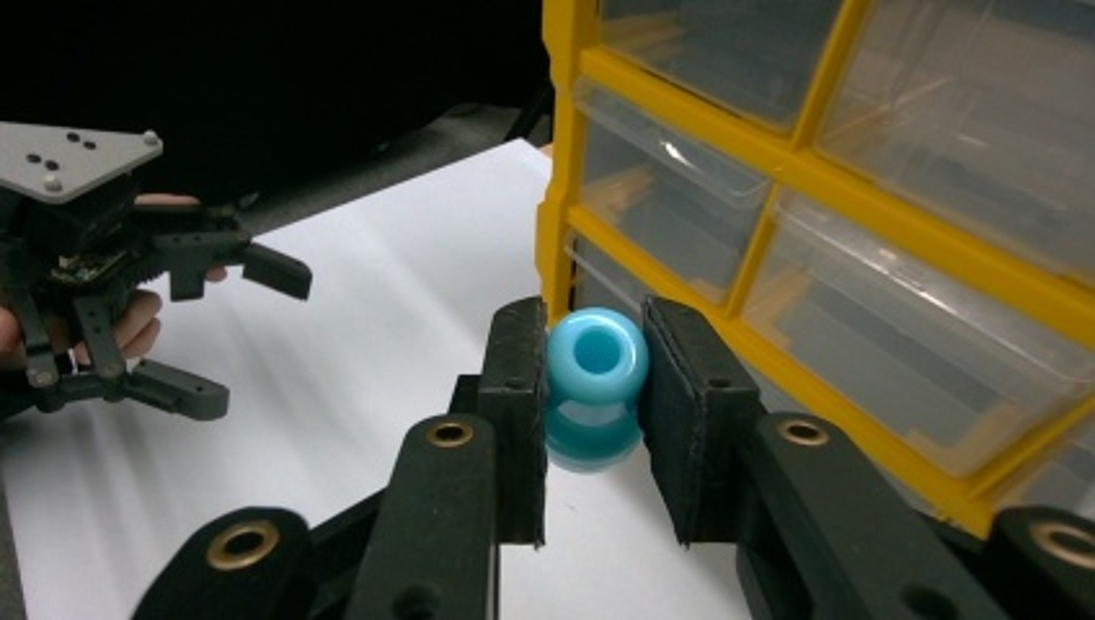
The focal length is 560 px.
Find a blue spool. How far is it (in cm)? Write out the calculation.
Location: (597, 357)
Edges: (593, 472), (599, 309)
Apparent size = √((599 − 593)² + (472 − 309)²) = 163 px
True size ≈ 2.8 cm
Distance = focal length × true size / apparent size = 560 × 2.8 / 163 = 9.6 cm
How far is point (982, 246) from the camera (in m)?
0.179
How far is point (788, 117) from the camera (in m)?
0.214
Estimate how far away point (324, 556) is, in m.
0.064
